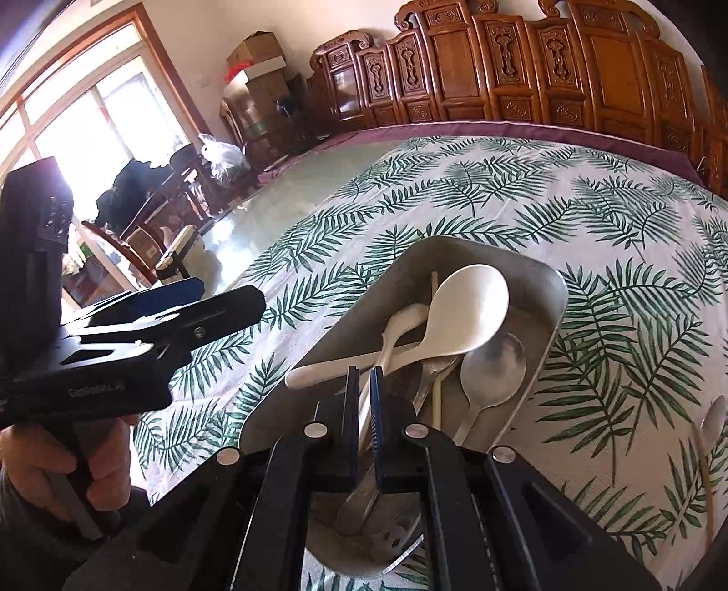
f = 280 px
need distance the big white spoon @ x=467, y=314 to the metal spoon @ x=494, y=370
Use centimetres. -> 4 cm.
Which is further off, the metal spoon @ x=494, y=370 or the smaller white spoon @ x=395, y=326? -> The smaller white spoon.
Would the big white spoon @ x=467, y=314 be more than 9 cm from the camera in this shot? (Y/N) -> Y.
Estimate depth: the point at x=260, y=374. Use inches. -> 10 in.
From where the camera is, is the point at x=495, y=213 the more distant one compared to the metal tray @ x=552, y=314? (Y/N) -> Y.
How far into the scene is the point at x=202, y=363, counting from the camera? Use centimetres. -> 29 cm.
